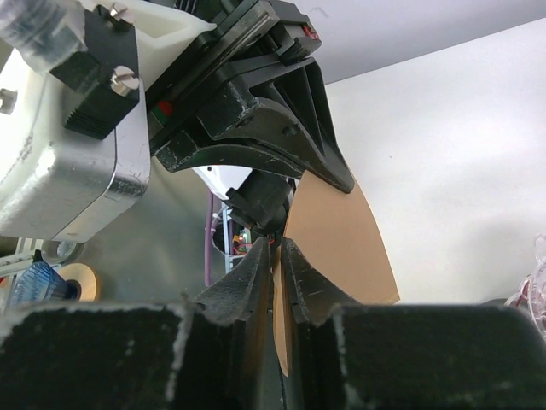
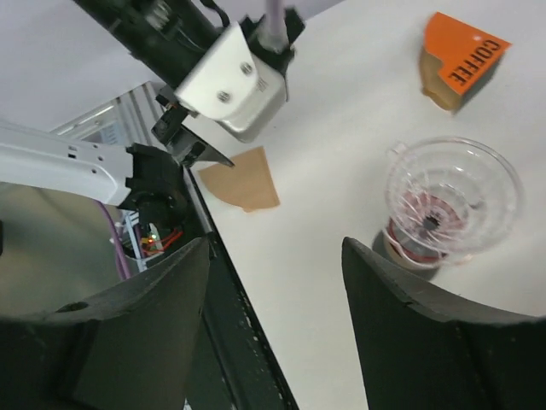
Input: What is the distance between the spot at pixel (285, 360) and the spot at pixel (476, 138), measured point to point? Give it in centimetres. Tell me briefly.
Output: About 43.0 cm apart.
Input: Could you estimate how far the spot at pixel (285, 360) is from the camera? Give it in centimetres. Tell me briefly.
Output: About 43.7 cm from the camera.
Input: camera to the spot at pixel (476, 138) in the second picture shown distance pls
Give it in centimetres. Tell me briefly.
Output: Around 50.5 cm.
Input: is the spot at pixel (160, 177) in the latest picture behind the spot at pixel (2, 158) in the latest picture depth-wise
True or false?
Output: true
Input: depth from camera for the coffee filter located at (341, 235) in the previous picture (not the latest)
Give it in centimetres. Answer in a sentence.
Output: The coffee filter located at (341, 235) in the previous picture (not the latest) sits about 19.8 cm away.
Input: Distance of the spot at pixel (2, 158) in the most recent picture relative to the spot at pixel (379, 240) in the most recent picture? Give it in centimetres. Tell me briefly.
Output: roughly 44.9 cm
